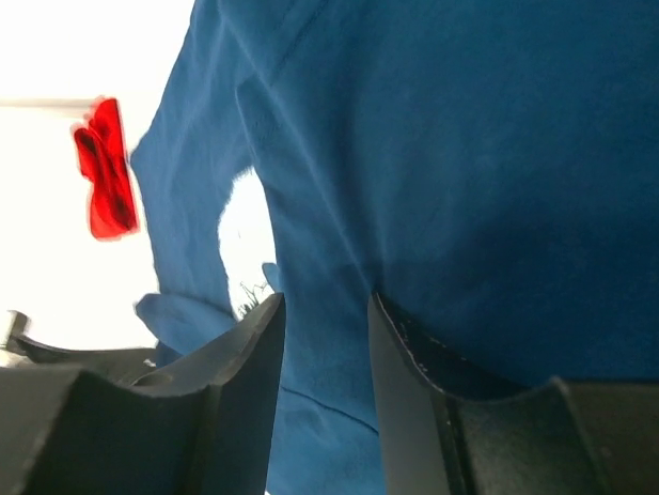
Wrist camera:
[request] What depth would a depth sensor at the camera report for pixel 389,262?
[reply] I'd estimate 134 millimeters.
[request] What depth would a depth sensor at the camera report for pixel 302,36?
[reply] I'd estimate 139 millimeters.
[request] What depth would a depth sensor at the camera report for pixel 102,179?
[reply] I'd estimate 576 millimeters.
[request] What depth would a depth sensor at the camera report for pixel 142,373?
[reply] I'd estimate 399 millimeters.
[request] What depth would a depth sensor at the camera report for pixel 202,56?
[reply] I'd estimate 233 millimeters.
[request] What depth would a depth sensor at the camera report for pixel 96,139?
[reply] I'd estimate 562 millimeters.
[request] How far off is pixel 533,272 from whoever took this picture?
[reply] That's 96 millimeters.
